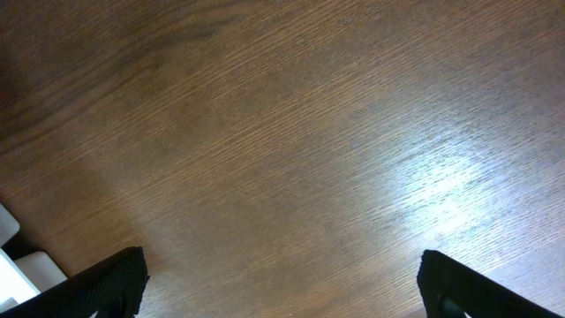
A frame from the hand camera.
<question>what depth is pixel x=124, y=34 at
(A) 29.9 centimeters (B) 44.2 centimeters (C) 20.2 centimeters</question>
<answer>C</answer>
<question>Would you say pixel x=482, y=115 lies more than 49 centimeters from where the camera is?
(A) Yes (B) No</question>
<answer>B</answer>
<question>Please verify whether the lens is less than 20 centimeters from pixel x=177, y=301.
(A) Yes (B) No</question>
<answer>B</answer>
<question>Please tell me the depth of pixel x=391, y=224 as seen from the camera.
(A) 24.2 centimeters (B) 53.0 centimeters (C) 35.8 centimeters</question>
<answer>A</answer>
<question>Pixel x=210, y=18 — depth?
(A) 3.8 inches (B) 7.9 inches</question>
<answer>B</answer>
